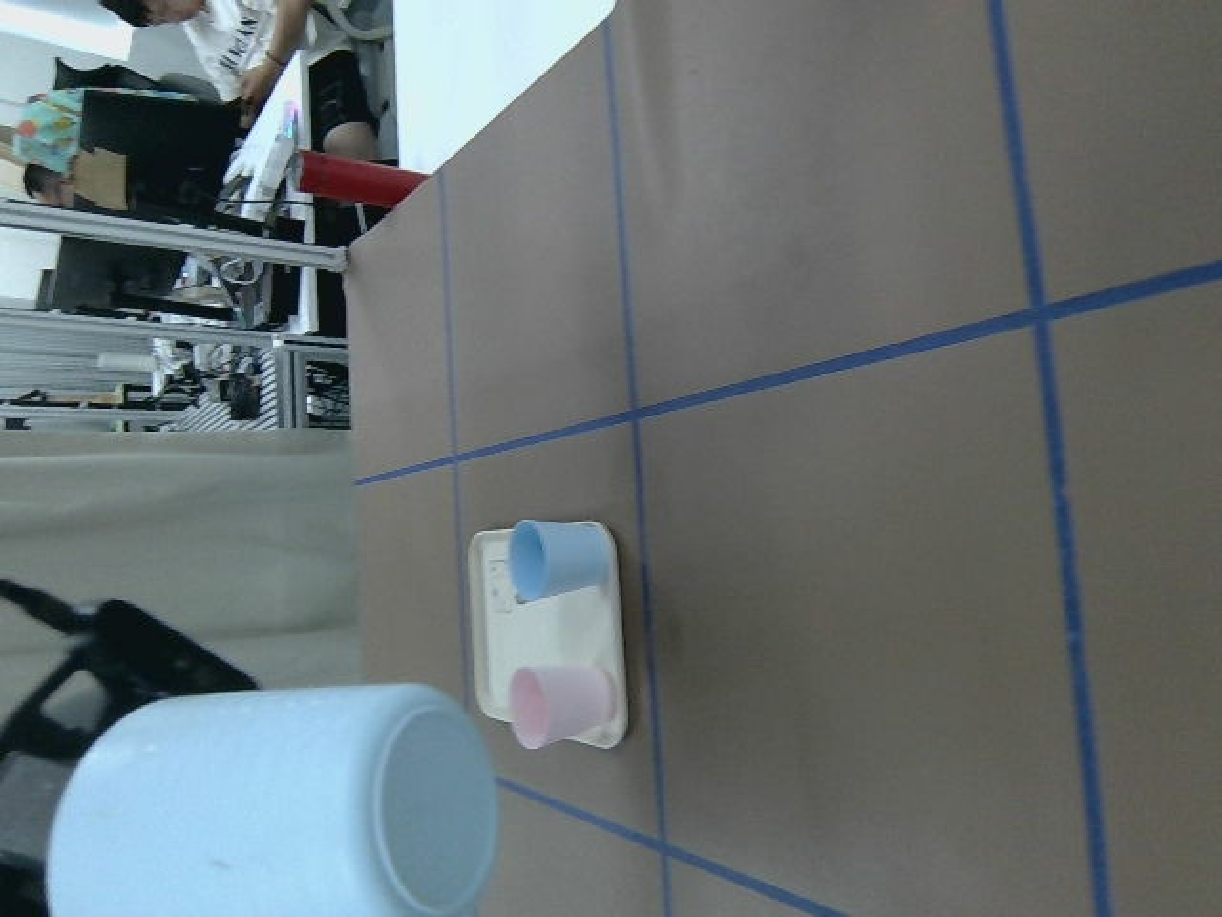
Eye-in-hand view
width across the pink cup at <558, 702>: 64 millimetres
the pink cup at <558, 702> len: 101 millimetres
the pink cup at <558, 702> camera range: 817 millimetres
